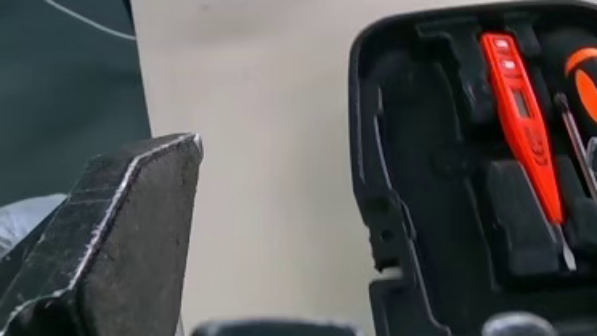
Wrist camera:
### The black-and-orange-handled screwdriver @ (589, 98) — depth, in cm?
Approximately 27.7 cm.

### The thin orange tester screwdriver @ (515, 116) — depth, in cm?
Approximately 27.2 cm.

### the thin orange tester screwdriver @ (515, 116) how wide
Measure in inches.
Approximately 0.7 in.

